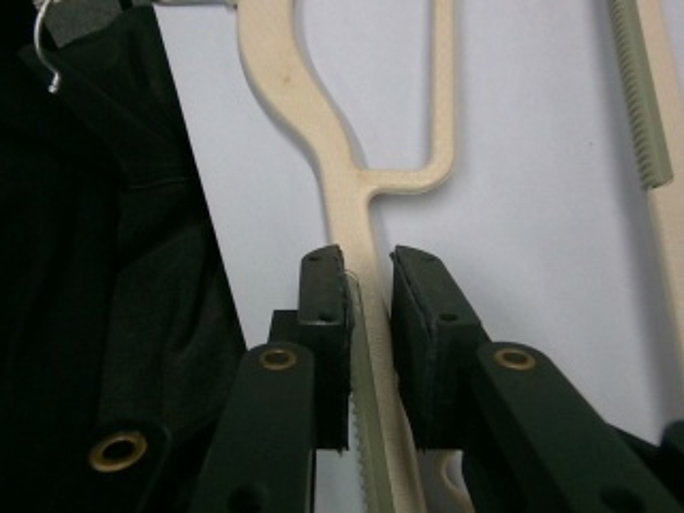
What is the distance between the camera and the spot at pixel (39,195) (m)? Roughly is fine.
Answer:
0.20 m
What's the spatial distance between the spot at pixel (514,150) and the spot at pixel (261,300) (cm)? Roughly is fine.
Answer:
7 cm
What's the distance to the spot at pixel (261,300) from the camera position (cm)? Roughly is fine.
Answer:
10 cm
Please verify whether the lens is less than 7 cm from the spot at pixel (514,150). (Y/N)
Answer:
N
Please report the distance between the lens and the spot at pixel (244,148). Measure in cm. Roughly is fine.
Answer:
13 cm
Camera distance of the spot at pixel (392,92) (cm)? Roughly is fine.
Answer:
13 cm
